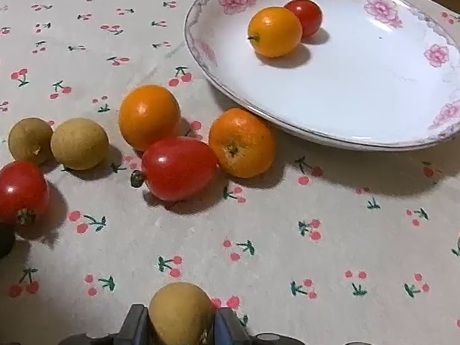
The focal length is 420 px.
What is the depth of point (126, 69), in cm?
25.9
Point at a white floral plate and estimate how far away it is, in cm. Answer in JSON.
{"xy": [382, 78], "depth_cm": 24.2}
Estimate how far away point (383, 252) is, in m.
0.18
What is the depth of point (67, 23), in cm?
29.4
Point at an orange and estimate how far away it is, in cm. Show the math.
Location: (242, 141)
Edges: (225, 111), (259, 174)
Span in pixels = √((259 − 225)² + (174 − 111)²) = 72 px
Real span ≈ 3.5 cm
Depth = focal length × real span / span in pixels = 420 × 3.5 / 72 = 20.4 cm
